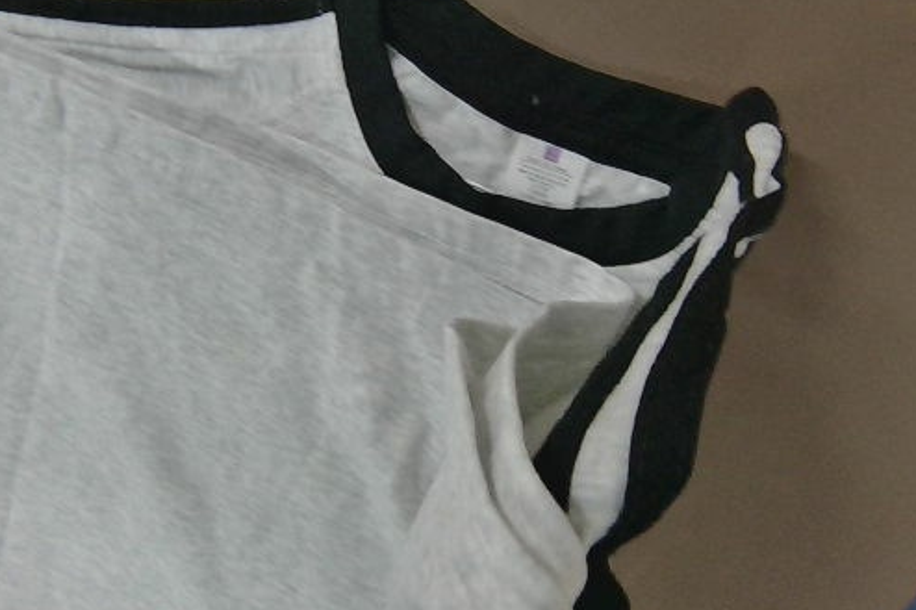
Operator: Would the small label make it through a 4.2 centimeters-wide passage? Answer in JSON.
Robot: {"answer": true}
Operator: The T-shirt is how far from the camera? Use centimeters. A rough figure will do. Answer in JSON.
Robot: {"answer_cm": 33}
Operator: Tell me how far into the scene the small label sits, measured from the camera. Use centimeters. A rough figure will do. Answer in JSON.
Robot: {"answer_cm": 30}
